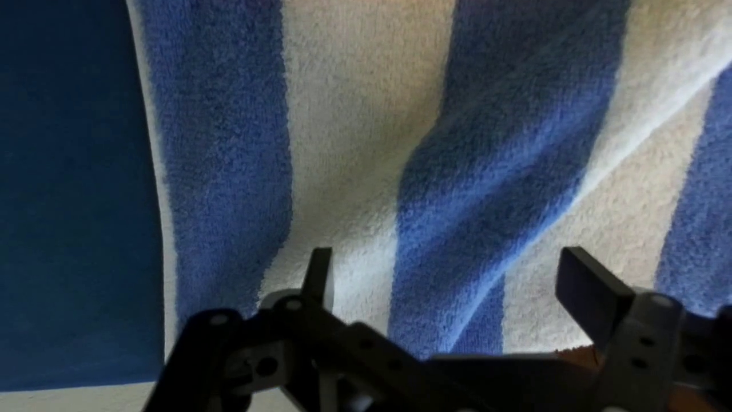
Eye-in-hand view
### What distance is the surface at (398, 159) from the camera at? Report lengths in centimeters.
18.3

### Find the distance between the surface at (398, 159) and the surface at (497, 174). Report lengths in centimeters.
4.2

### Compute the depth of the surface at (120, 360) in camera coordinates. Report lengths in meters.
0.280

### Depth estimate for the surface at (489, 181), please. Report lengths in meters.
0.167

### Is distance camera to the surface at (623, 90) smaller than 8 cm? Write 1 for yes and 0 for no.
0

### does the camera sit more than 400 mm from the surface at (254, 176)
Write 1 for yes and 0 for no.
0

